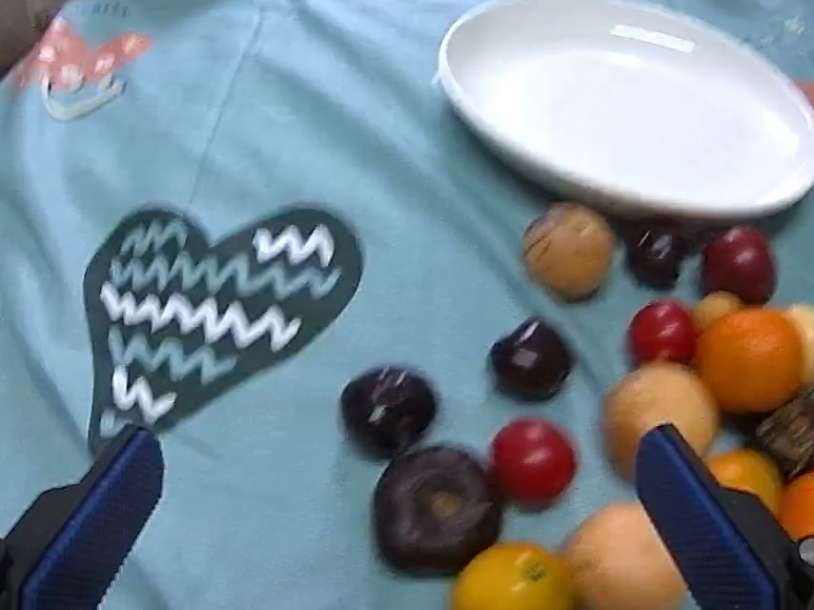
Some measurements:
<question>Which of the white oval plate and the yellow fruit @ (626,574) is at the greater distance from the camera?</question>
<answer>the white oval plate</answer>
<question>To pick up the dark purple fruit @ (388,406), how wide is it across (cm)?</question>
<answer>3.3 cm</answer>
